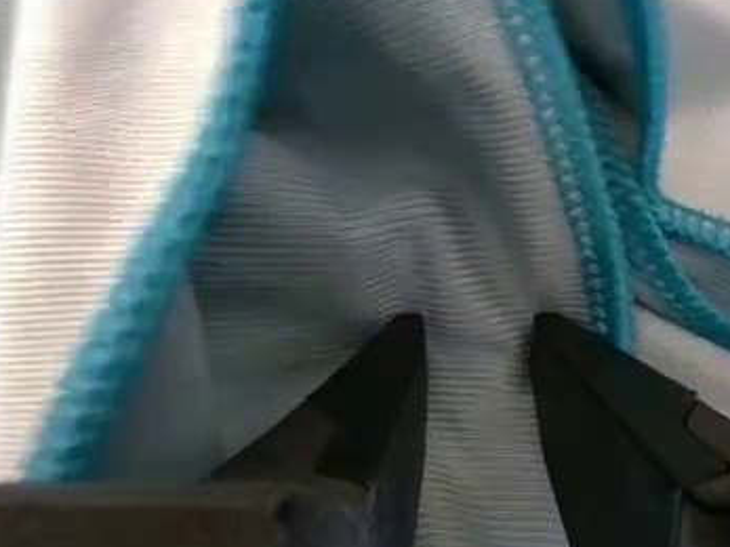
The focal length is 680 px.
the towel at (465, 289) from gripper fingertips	1.1 cm
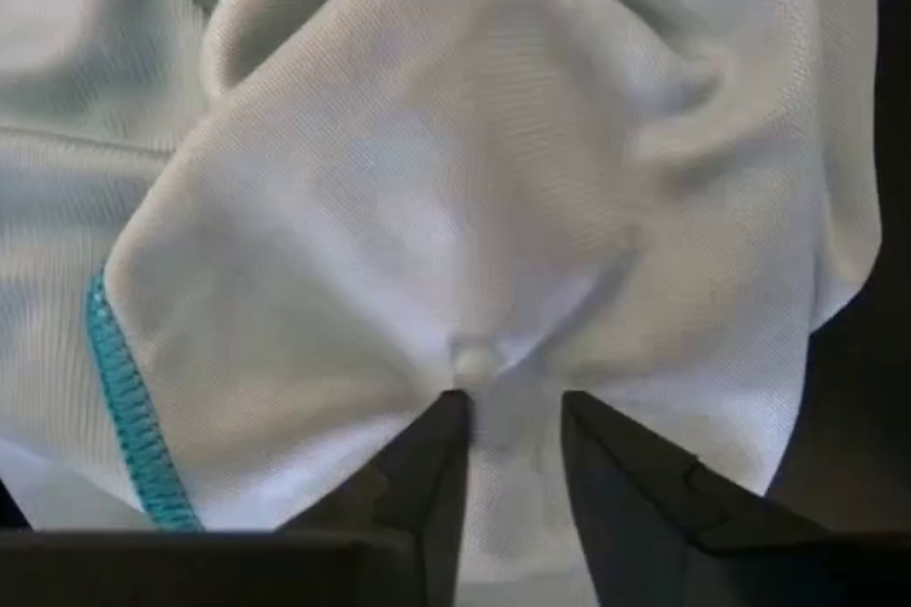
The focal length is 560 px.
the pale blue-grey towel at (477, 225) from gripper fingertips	3.7 cm
